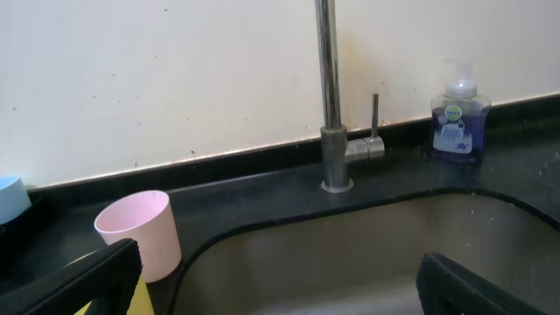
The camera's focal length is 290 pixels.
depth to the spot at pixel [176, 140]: 0.508 m
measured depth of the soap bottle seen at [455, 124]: 0.465 m
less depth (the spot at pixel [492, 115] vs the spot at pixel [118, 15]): the spot at pixel [118, 15]
